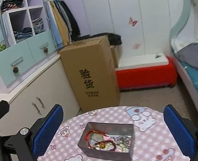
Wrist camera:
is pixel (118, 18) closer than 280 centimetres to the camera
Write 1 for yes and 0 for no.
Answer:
1
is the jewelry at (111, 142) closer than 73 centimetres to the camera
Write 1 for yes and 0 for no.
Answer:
1
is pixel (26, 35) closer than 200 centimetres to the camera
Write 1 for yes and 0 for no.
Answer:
1
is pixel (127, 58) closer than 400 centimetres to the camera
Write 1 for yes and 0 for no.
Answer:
1
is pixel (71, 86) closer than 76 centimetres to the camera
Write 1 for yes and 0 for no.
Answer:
0
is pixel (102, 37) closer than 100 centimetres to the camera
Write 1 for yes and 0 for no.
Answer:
0
